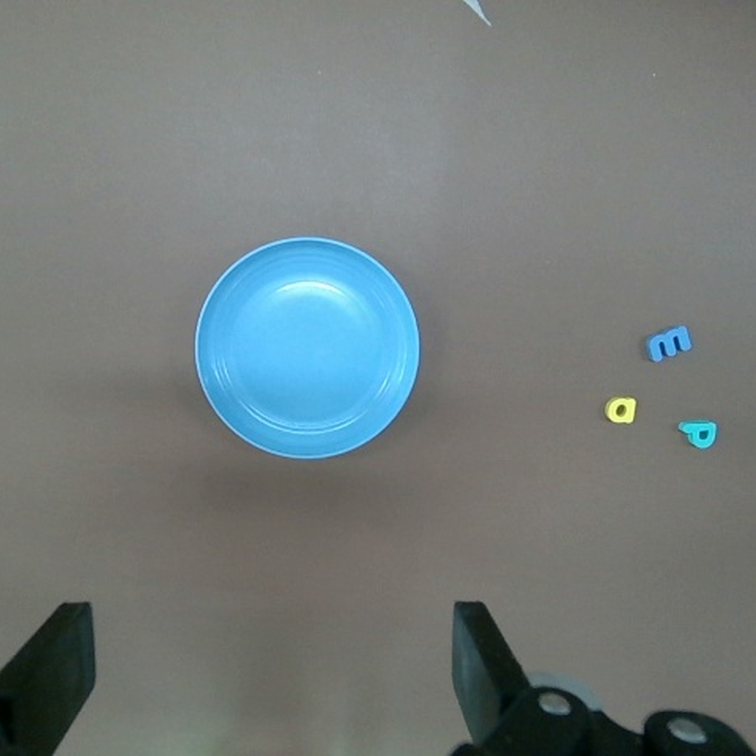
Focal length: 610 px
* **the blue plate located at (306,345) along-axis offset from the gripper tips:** 39 centimetres.
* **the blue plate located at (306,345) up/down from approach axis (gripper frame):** Up 6 centimetres.
